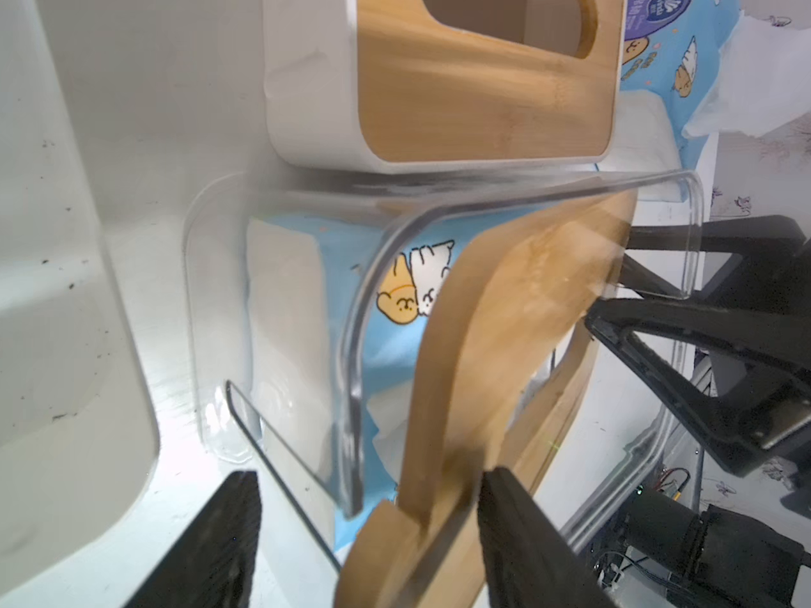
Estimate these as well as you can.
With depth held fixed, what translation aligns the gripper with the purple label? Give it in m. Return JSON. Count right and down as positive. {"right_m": 0.192, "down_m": -0.094}
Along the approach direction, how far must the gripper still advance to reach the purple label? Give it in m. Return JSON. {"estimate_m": 0.263}
